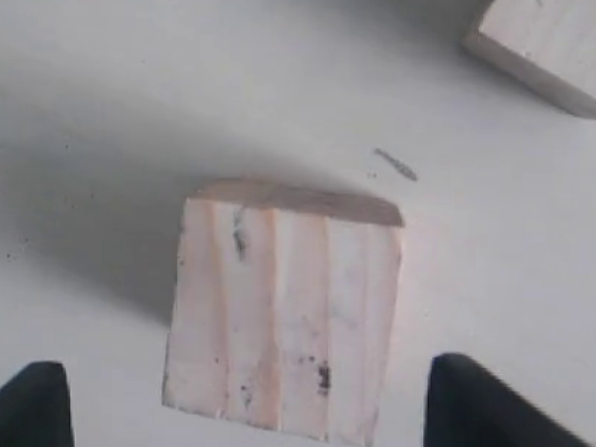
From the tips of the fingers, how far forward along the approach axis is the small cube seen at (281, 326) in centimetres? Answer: 4.1 centimeters
